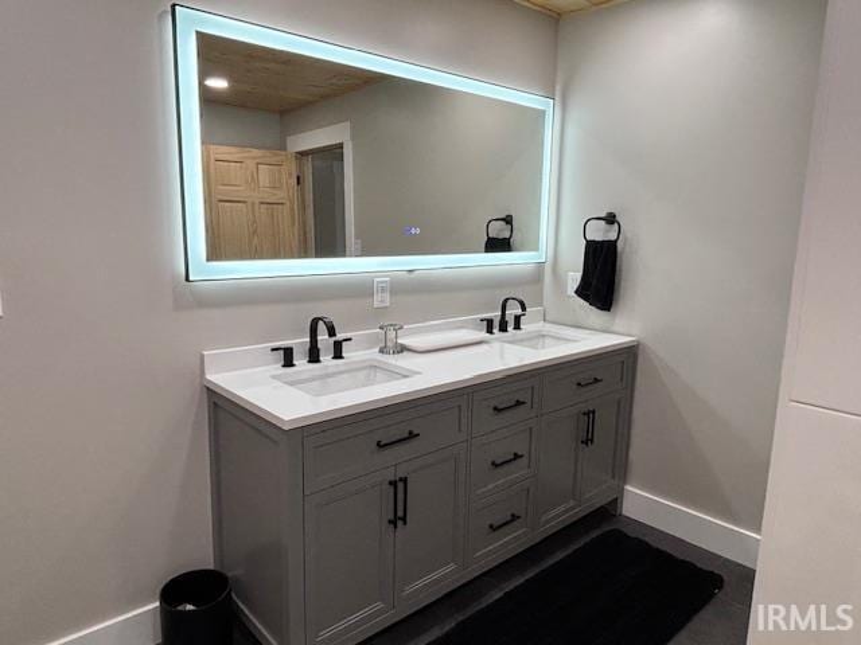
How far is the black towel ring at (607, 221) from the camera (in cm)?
270.5
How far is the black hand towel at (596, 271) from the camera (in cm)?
270.1
